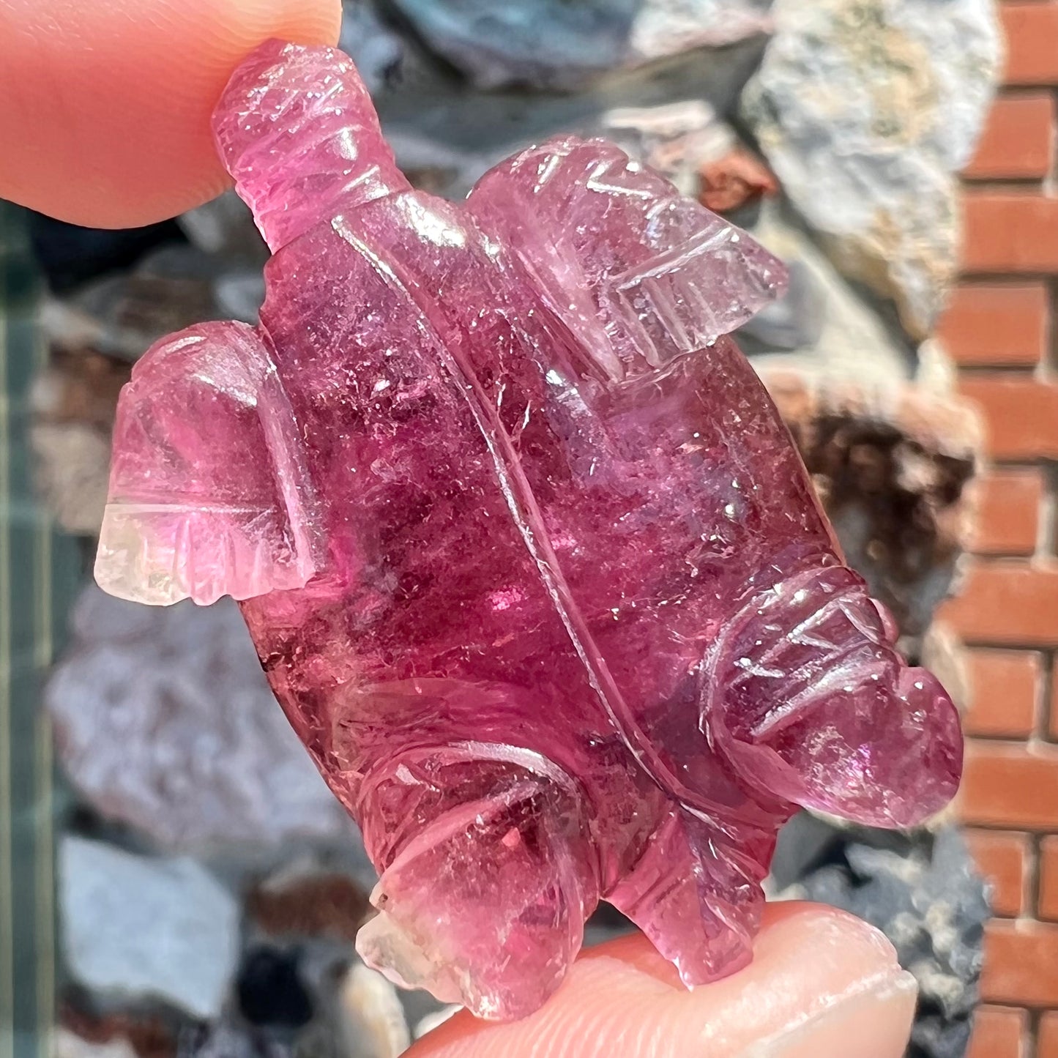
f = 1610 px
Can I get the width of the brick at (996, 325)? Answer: Somewhere near 0.3 ft.
